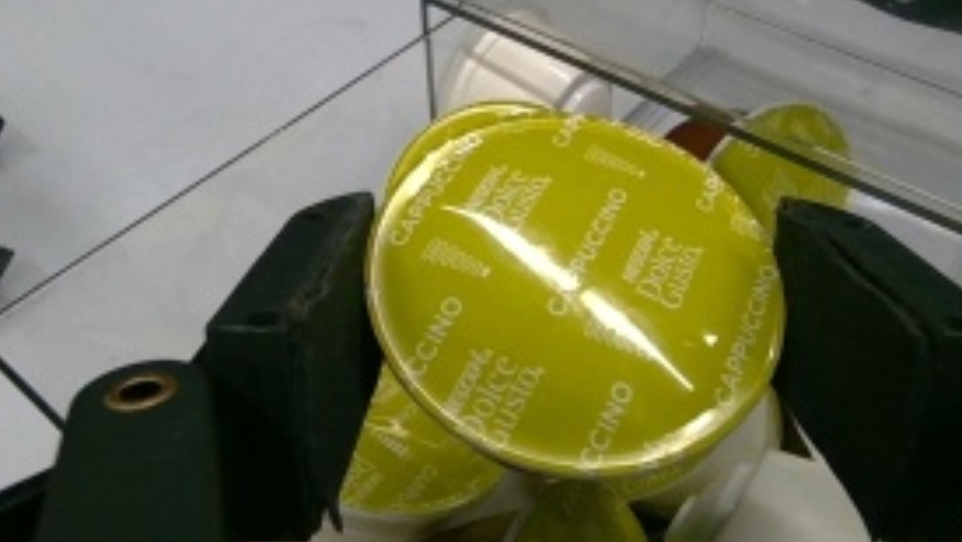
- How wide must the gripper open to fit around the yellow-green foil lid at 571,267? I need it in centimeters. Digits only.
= 5
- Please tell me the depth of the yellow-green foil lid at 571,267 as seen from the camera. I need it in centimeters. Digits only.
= 9
